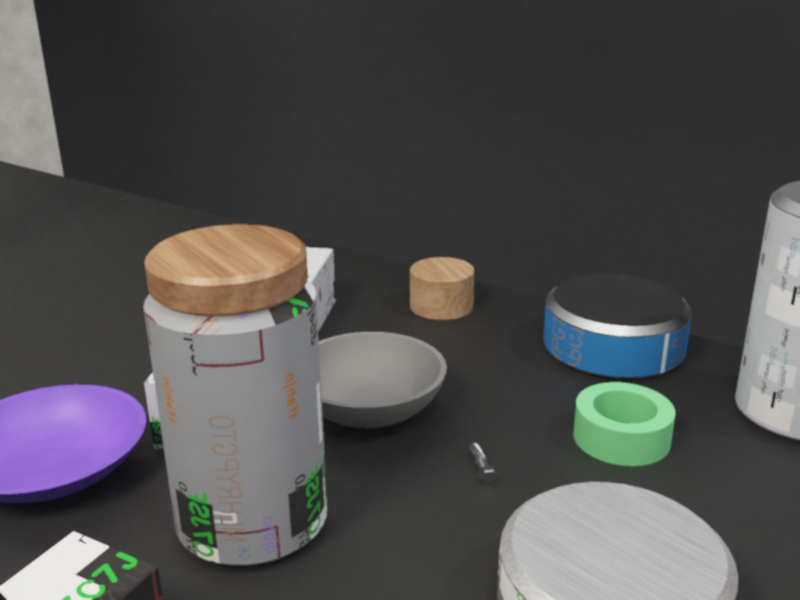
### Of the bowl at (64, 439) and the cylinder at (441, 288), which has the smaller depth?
bowl

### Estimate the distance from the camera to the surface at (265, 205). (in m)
1.161

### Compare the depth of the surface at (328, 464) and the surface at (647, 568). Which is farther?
surface at (328, 464)

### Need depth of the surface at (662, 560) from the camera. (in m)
0.308

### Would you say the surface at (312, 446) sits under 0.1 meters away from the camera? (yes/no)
no

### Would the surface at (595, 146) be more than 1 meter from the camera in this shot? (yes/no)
no

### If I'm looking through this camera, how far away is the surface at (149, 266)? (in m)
0.317

